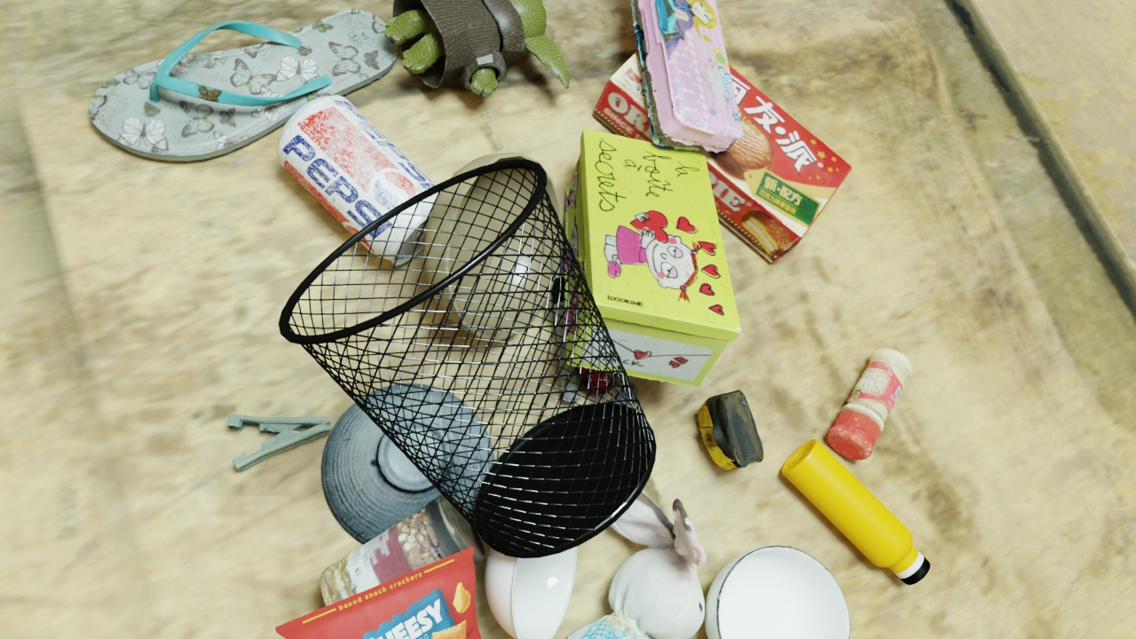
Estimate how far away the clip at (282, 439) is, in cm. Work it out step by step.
Edge pixels: (227, 424), (331, 428)
True size across the view ≈ 8.0 cm
Size in pixels = √((331 - 227)² + (428 - 424)²) = 104 px
Focal length ≈ 810 px
Depth = focal length × true size / size in pixels = 810 × 8.0 / 104 = 62.3 cm
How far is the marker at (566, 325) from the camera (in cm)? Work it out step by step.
Edge pixels: (564, 251), (566, 403)
True size across the view ≈ 13.4 cm
Size in pixels = √((566 - 564)² + (403 - 251)²) = 152 px
Depth = focal length × true size / size in pixels = 810 × 13.4 / 152 = 71.4 cm
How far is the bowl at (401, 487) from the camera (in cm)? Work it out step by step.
Edge pixels: (321, 463), (491, 463)
True size across the view ≈ 13.1 cm
Size in pixels = 491 - 321 = 170 px
Depth = focal length × true size / size in pixels = 810 × 13.1 / 170 = 62.4 cm
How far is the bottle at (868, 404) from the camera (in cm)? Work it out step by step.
Edge pixels: (896, 350), (843, 457)
True size across the view ≈ 11.1 cm
Size in pixels = √((896 - 843)² + (457 - 350)²) = 119 px
Depth = focal length × true size / size in pixels = 810 × 11.1 / 119 = 75.6 cm
